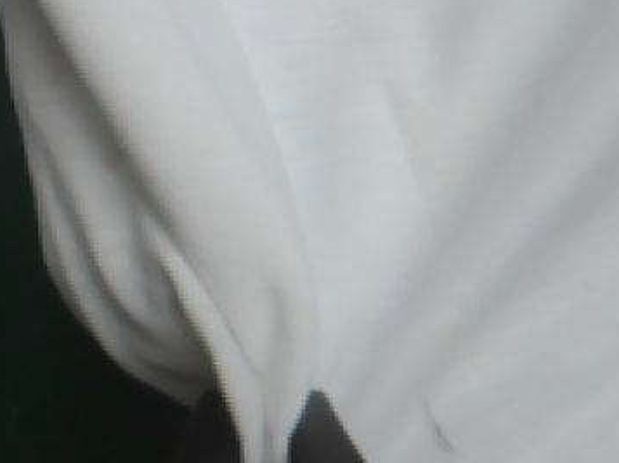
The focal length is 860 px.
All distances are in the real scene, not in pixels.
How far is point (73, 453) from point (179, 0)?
9.2 centimetres

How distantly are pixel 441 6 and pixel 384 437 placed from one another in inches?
3.07

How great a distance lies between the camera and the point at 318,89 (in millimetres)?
149

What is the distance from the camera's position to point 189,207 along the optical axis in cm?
13.6

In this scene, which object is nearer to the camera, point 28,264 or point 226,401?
point 226,401

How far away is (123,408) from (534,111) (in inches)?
3.86

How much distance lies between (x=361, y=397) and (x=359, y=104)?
51mm

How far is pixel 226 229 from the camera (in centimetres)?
13.7

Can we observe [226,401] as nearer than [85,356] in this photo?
Yes

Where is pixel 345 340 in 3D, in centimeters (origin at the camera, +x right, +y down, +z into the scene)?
(0.6, 1.9, 14.9)

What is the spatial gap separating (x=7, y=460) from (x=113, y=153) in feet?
0.24

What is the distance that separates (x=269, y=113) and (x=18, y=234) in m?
0.06

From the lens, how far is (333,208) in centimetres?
14.8

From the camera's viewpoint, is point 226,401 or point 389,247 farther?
point 389,247

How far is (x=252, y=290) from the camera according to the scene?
0.14 m

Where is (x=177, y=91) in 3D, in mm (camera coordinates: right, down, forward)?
(-21, -22, 134)

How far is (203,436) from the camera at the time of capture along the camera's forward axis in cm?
10.0

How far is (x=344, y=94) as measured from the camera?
15.0 cm

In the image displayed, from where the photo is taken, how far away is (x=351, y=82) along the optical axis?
0.494ft

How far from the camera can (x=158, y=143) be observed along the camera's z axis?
0.13m

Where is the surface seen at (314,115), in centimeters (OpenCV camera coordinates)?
(0.1, -2.0, 14.9)
